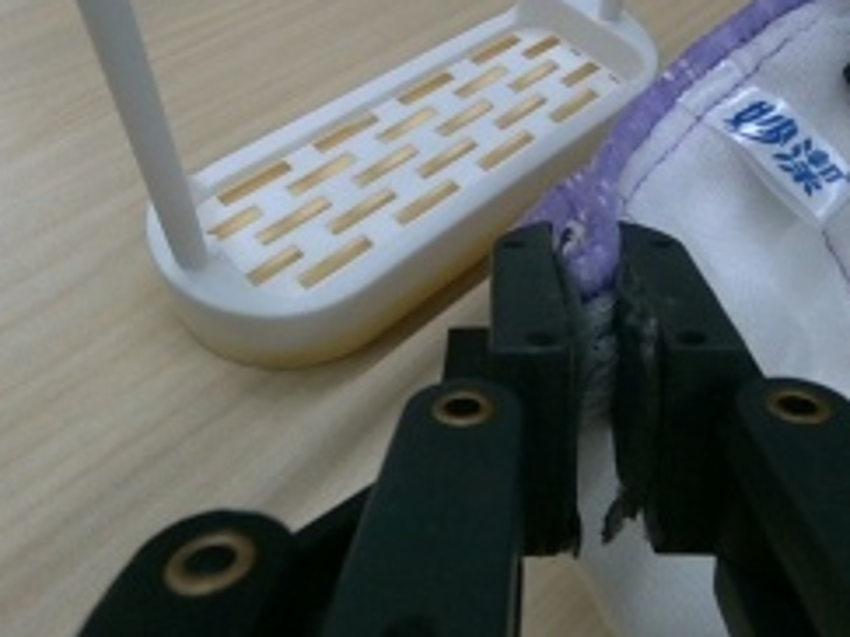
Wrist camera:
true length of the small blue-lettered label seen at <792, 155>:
2 centimetres.
